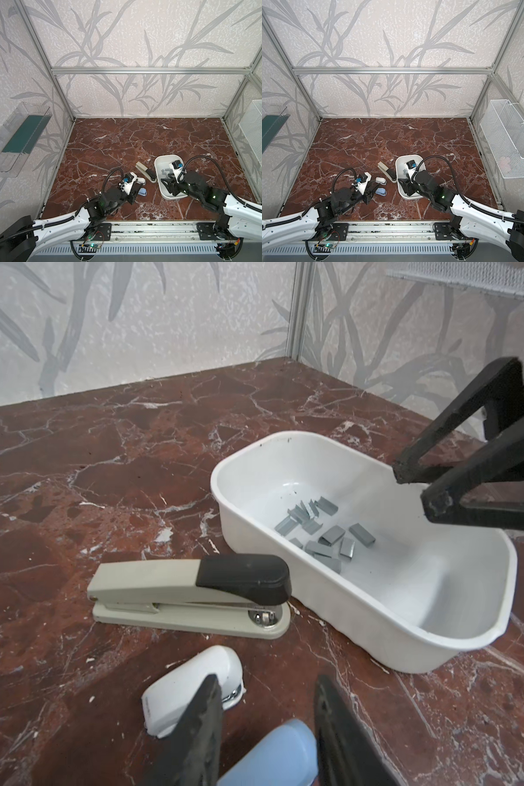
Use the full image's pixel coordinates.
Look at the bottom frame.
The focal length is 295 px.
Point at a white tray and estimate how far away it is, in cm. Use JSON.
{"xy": [361, 602], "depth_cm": 19.0}
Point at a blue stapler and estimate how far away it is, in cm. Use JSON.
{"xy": [276, 752], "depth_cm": 14.5}
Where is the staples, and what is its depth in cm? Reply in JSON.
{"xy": [326, 534], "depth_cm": 31.2}
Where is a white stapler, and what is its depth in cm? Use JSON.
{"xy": [189, 679], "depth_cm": 17.3}
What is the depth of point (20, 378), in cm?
47.0
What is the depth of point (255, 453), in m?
0.314
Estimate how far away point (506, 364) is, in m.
0.155
